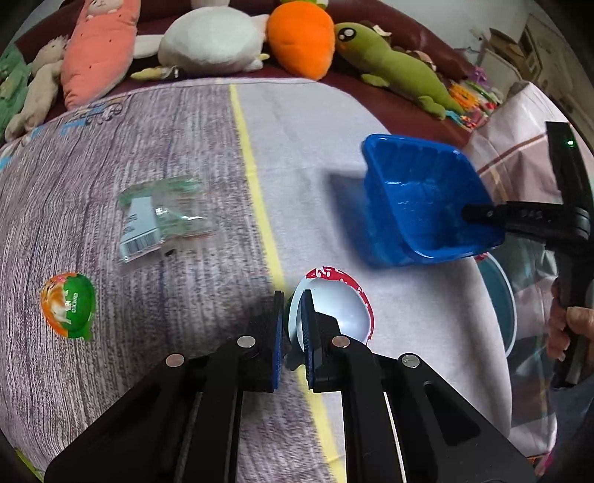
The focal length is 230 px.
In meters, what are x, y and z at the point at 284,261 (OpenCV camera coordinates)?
(-0.005, 0.015, 0.174)

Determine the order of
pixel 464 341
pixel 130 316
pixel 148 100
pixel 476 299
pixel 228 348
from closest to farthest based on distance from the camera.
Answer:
pixel 228 348 → pixel 130 316 → pixel 464 341 → pixel 476 299 → pixel 148 100

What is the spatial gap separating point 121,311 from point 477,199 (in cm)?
32.9

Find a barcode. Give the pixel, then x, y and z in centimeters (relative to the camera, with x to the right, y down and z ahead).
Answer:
(142, 242), at (-9.4, 0.1, 12.3)

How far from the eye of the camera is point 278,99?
0.300 meters

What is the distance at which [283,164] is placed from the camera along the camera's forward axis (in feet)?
0.739

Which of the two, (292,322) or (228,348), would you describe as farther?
(292,322)

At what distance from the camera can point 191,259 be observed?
0.157 metres

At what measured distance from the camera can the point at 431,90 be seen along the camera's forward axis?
0.569 meters

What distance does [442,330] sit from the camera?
0.169 m

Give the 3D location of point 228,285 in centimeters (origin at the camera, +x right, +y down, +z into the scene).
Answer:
(-4.4, 3.1, 15.5)

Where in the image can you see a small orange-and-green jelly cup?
[69,305]

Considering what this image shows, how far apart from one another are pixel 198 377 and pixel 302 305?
0.189ft

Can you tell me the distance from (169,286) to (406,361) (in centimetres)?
14.8

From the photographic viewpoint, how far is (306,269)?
0.174 metres

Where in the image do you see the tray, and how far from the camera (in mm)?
[420,201], 227 mm

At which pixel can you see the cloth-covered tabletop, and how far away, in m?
(304,123), 0.277 m

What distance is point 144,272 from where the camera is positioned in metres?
0.141

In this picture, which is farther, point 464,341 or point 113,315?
point 464,341

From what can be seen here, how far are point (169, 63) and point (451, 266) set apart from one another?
0.643 m

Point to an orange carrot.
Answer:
(301,37)

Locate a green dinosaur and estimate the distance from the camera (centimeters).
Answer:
(397,67), 54.8 centimeters

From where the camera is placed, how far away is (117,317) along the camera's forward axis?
0.394ft
